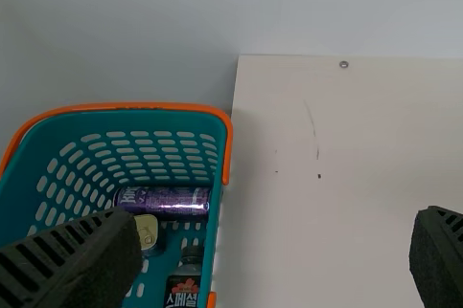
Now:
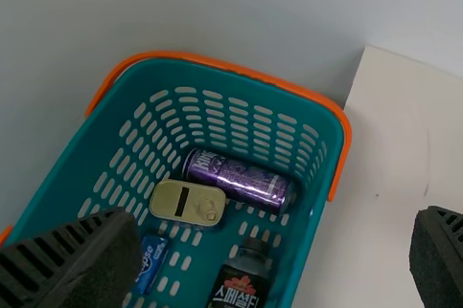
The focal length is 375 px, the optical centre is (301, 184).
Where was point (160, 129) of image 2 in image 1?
[80, 178]
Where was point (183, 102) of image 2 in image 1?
[93, 149]
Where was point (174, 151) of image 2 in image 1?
[102, 196]
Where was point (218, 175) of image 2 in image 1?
[145, 203]
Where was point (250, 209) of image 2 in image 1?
[187, 225]
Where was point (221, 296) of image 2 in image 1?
[172, 302]
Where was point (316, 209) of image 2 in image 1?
[214, 194]
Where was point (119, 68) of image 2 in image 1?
[19, 133]
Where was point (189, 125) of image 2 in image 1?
[108, 169]
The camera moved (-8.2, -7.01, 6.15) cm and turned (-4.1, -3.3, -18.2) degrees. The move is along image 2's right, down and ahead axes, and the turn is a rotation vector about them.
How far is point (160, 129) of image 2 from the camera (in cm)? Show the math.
Match in image 1: (80, 178)
Lens distortion: small
With the camera's turn undone = (80, 178) rotated by (4.1, 3.3, 18.2) degrees = (122, 88)
Disparity in y = 88 − 129 = -41 px
Pixels from centre = 88 − 184 = -96 px
Depth = (focal length × move down − pixels from centre × move ahead) / disparity = (375 × (-7.01) − (-96) × 6.15) / (-41) = (-2628.75 − (-590.4)) / (-41) = -2038.35 / (-41) = 49.7 cm
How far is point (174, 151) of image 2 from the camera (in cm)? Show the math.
Match in image 1: (102, 196)
Lens distortion: small
With the camera's turn undone = (102, 196) rotated by (4.1, 3.3, 18.2) degrees = (138, 112)
Disparity in y = 112 − 151 = -39 px
Pixels from centre = 112 − 184 = -72 px
Depth = (focal length × move down − pixels from centre × move ahead) / disparity = (375 × (-7.01) − (-72) × 6.15) / (-39) = (-2628.75 − (-442.8)) / (-39) = -2185.95 / (-39) = 56.0 cm
